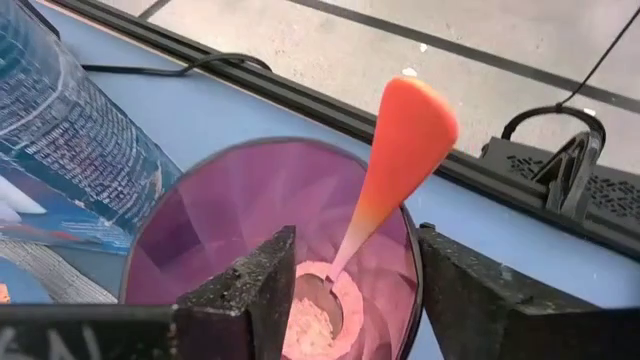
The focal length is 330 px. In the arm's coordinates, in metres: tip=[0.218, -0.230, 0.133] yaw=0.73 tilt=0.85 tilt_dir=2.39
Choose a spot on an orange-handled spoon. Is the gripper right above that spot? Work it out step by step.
Orange-handled spoon: pixel (385, 180)
Going straight down, the gripper lands at: (352, 236)
Error right in the picture ~ 0.010 m
Error up in the picture ~ 0.008 m
Picture right, in the arm's axes = (cos(yaw), sin(yaw)) = (cos(0.73), sin(0.73)) = (0.745, 0.667)
Picture up, in the arm's axes = (-sin(yaw), cos(yaw)) = (-0.667, 0.745)
Move = error right * picture right + error up * picture up = 0.010 * (0.745, 0.667) + 0.008 * (-0.667, 0.745) = (0.002, 0.013) m
New position = tip + move = (0.218, -0.230) + (0.002, 0.013) = (0.220, -0.217) m
Distance to move = sqrt(0.002**2 + 0.013**2) = 0.013 m
Lined up (within 0.02 m)? 0.013 < 0.02, so yes
